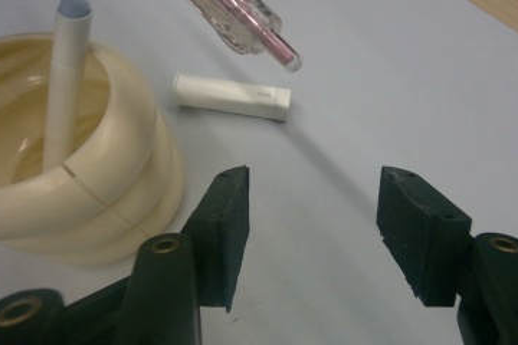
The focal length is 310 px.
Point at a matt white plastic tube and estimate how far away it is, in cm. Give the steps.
Position in the image: (228, 97)
Endpoints: (175, 87), (288, 105)
Size in pixels = sqrt((288 - 175)^2 + (105 - 87)^2) = 114 px
Actual size: about 8.6 cm
Distance = focal length * actual size / size in pixels = 310 * 8.6 / 114 = 23.4 cm
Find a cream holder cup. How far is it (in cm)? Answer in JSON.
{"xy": [75, 213], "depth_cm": 12.6}
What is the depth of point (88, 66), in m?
0.149
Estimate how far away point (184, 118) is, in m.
0.248
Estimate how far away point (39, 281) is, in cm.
19.3
